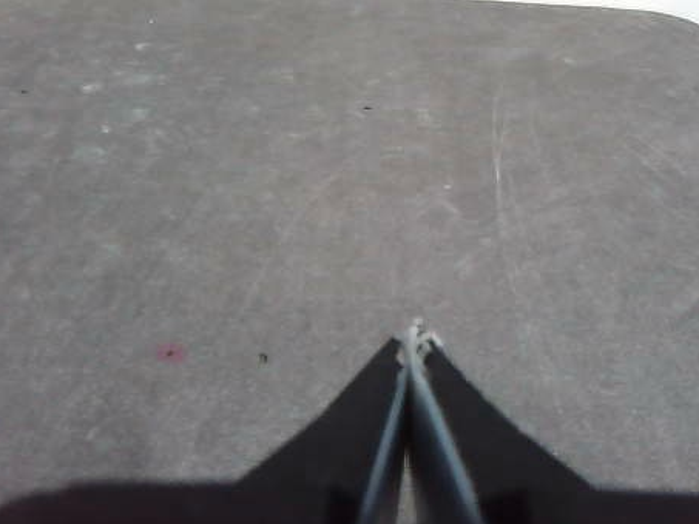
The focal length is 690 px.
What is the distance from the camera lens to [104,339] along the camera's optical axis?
0.30m

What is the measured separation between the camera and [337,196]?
402mm

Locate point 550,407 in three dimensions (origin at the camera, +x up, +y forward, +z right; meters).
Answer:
(-0.060, 0.283, 0.082)

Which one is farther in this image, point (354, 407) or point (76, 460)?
point (76, 460)

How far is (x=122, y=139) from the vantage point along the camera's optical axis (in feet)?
1.44

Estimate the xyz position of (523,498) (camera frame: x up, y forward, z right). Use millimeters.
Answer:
(-20, 59, 15)

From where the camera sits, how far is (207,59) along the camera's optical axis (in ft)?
1.81

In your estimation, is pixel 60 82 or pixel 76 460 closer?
pixel 76 460

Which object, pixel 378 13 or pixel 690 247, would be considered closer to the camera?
pixel 690 247

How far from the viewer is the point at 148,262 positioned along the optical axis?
0.34 m

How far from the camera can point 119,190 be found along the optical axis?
0.39 m

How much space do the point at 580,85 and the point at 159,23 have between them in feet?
1.19

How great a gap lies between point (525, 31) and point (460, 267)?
409 mm

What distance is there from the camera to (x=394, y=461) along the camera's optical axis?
105 mm

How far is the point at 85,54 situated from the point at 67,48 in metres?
0.02

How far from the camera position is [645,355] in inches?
12.17

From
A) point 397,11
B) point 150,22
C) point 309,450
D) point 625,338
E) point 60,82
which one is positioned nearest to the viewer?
point 309,450

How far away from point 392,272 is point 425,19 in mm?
414

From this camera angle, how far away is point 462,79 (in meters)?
0.56

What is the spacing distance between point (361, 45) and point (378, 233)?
0.29 meters

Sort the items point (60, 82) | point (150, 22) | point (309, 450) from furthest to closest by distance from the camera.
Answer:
point (150, 22)
point (60, 82)
point (309, 450)

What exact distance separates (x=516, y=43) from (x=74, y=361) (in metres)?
0.50

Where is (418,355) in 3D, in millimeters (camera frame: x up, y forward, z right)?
(-16, 120, 12)
